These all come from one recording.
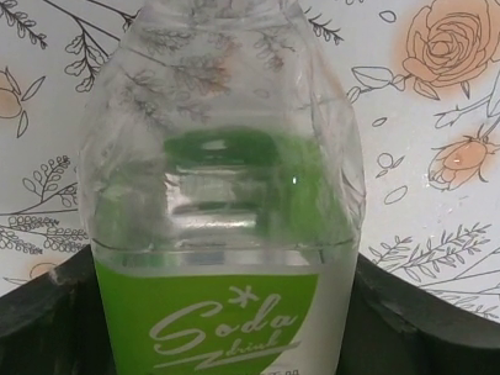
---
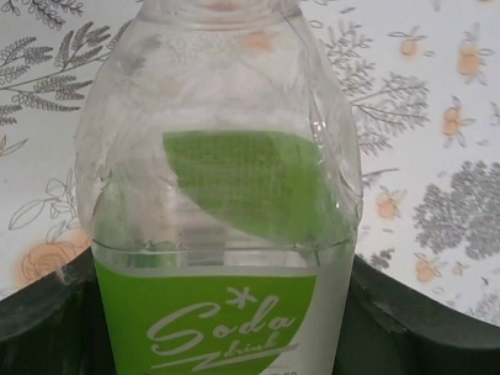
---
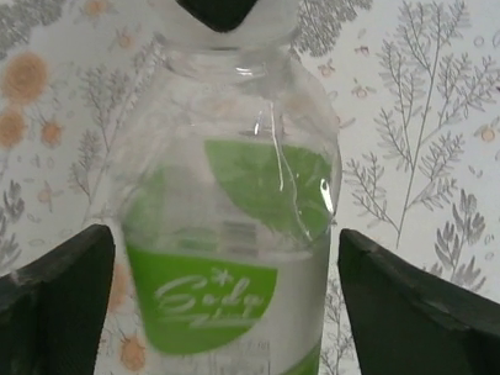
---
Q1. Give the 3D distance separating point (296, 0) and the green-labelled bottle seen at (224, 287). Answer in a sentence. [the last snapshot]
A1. Measured in 3D, the distance from point (296, 0) to the green-labelled bottle seen at (224, 287) is 0.275 m.

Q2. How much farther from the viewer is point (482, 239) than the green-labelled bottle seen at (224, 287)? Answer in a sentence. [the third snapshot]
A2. The offset in depth of point (482, 239) relative to the green-labelled bottle seen at (224, 287) is 0.187 m.

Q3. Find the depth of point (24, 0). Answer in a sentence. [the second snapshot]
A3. The distance from the camera to point (24, 0) is 0.199 m.

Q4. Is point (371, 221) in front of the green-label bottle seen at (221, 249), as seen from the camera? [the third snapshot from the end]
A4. no

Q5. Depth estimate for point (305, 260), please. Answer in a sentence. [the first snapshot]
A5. Point (305, 260) is at a depth of 0.086 m.

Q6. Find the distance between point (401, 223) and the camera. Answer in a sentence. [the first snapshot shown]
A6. The depth of point (401, 223) is 0.163 m.

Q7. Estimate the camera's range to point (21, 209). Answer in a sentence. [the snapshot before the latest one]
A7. Seen from the camera, point (21, 209) lies at a depth of 0.225 m.

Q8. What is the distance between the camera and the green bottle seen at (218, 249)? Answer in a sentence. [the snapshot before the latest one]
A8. The green bottle seen at (218, 249) lies at roughly 0.083 m from the camera.

